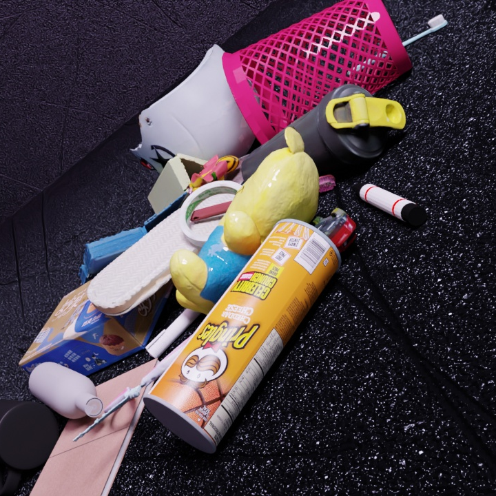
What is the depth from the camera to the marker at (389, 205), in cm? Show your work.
Edges: (358, 188), (426, 220)
Real size across the view ~ 7.6 cm
Size in pixels = sqrt((426 - 358)**2 + (220 - 188)**2) = 75 px
Focal length ~ 630 px
Distance from the camera = focal length * real size / size in pixels = 630 * 7.6 / 75 = 63.8 cm
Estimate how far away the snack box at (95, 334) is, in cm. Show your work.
Edges: (19, 365), (170, 284)
Real size across the view ~ 24.3 cm
Size in pixels = sqrt((170 - 19)**2 + (365 - 284)**2) = 171 px
Distance from the camera = focal length * real size / size in pixels = 630 * 24.3 / 171 = 89.5 cm
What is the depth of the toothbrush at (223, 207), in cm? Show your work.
Edges: (189, 218), (335, 181)
Real size across the view ~ 18.9 cm
Size in pixels = sqrt((335 - 189)**2 + (218 - 181)**2) = 151 px
Distance from the camera = focal length * real size / size in pixels = 630 * 18.9 / 151 = 78.9 cm
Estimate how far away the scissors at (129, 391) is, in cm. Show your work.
Edges: (73, 439), (189, 339)
Real size across the view ~ 15.2 cm
Size in pixels = sqrt((189 - 73)**2 + (439 - 339)**2) = 153 px
Distance from the camera = focal length * real size / size in pixels = 630 * 15.2 / 153 = 62.6 cm
